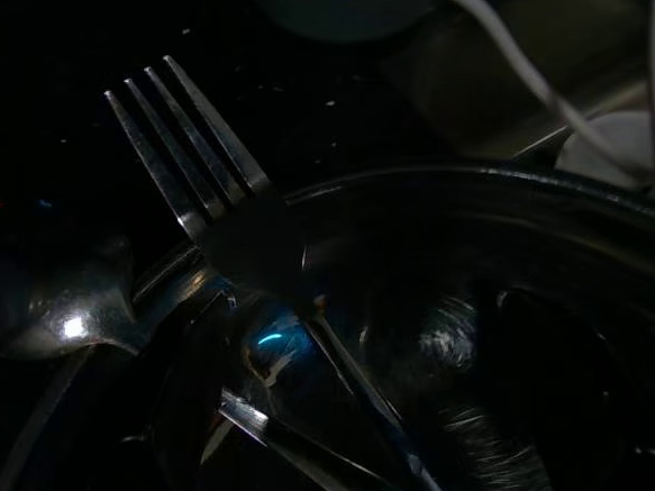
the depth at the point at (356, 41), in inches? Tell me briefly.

10.8 in from the camera.

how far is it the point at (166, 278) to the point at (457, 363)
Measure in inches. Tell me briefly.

About 3.1 in.

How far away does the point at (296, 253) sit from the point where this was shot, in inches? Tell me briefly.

Looks like 3.9 in.

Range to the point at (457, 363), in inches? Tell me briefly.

Its depth is about 4.6 in.

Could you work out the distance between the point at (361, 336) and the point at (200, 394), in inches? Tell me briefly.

About 1.9 in apart.

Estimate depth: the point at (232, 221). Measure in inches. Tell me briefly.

Somewhere near 3.8 in.

